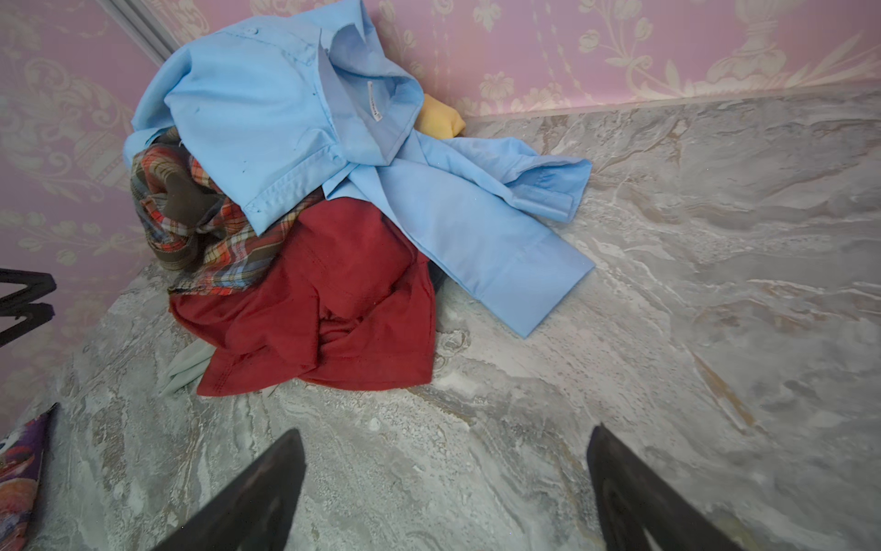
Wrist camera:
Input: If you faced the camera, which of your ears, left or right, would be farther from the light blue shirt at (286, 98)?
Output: left
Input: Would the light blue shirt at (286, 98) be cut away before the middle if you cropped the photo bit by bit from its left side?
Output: yes
